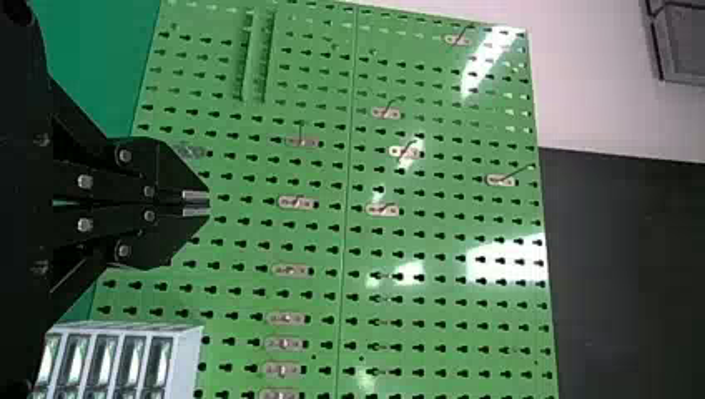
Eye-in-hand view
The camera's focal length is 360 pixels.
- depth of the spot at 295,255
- Approx. 781 millimetres.
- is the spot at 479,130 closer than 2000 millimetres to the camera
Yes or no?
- Yes.
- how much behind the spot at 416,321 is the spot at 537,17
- Approx. 380 millimetres.
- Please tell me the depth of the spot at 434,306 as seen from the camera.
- Approx. 794 millimetres.
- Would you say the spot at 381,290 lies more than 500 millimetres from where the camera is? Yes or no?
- Yes.
